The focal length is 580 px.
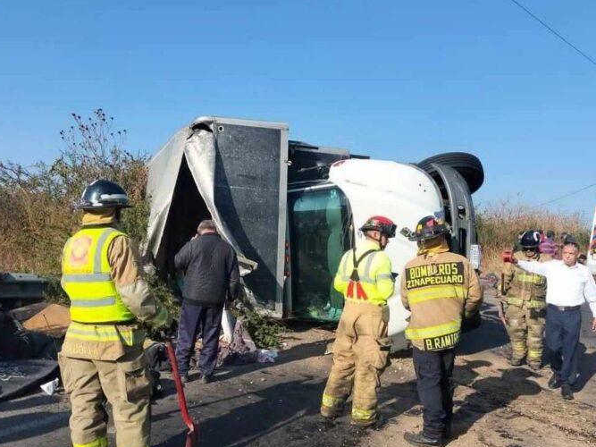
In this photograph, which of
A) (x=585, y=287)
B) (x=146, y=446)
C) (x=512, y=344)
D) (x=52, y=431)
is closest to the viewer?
(x=146, y=446)

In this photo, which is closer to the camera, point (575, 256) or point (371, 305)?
point (371, 305)

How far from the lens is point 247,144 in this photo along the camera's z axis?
7.15 m

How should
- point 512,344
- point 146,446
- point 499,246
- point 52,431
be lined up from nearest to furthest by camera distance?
point 146,446, point 52,431, point 512,344, point 499,246

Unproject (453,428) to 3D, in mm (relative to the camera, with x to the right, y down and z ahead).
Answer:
(1307, 1724, 4812)

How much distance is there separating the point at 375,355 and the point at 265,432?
1.05 m

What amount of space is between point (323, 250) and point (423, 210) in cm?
137

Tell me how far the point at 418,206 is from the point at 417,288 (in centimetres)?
289

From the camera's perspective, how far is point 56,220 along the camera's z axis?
30.5 ft

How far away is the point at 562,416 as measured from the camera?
5.35 m

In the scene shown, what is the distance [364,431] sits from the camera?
182 inches

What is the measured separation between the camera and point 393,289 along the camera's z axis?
4.65 meters

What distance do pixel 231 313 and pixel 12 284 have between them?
3091 millimetres

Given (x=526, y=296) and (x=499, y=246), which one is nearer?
(x=526, y=296)

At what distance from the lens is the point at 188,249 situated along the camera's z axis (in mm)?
5911

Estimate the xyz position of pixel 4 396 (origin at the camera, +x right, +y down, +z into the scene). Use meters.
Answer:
(-2.48, 1.46, 4.88)

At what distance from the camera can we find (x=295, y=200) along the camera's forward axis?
25.2ft

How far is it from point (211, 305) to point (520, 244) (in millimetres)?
4076

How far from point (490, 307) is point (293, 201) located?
659 centimetres

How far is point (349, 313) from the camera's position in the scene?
471 cm

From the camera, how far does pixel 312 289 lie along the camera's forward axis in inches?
300

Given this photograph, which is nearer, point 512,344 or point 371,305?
point 371,305

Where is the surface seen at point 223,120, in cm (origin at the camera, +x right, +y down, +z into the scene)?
(-90, -125, 707)
